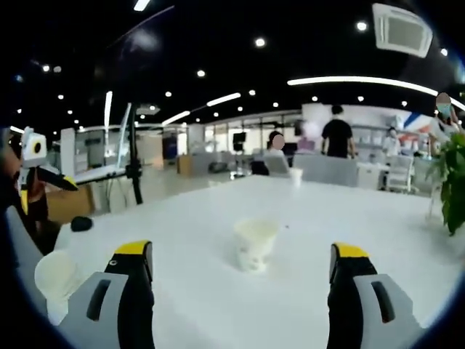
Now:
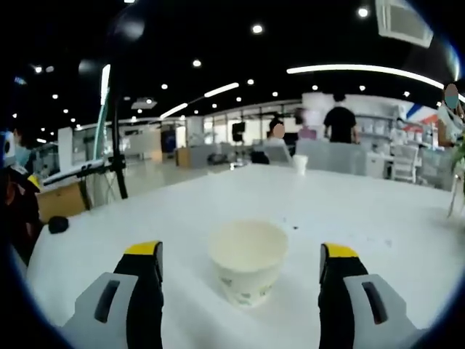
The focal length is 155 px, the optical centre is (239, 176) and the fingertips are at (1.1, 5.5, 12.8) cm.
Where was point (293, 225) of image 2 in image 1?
[292, 230]
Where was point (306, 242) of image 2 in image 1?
[304, 245]
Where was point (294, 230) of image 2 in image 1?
[293, 234]
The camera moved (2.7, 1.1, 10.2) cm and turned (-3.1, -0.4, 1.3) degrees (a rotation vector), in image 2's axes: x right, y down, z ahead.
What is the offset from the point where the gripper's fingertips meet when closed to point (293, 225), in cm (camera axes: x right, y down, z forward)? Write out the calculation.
In image 1: (292, 230)
Lens distortion: small
Corrected for the turn = (292, 230) rotated by (3.1, 0.4, -1.3) degrees = (293, 220)
Shift in y = 220 − 225 = -5 px, too small to triangulate
Depth by eye ≈ 31.4 cm
Right of the camera ≈ 12.0 cm
Down from the camera ≈ 10.8 cm
From the fingertips = (right, down, depth) − fingertips = (12.0, 10.8, 31.4) − (1.1, 5.5, 12.8) = (10.9, 5.3, 18.6) cm
If I closed now, would that point be between the fingertips? no
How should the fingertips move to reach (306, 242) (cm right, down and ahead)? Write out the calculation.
In image 1: (304, 245)
Lens distortion: too large to triangulate
Depth by eye ≈ 25.0 cm
Right of the camera ≈ 12.4 cm
Down from the camera ≈ 12.2 cm
From the fingertips = (right, down, depth) − fingertips = (12.4, 12.2, 25.0) − (1.1, 5.5, 12.8) = (11.3, 6.7, 12.2) cm
If I closed now, would that point be between the fingertips? no
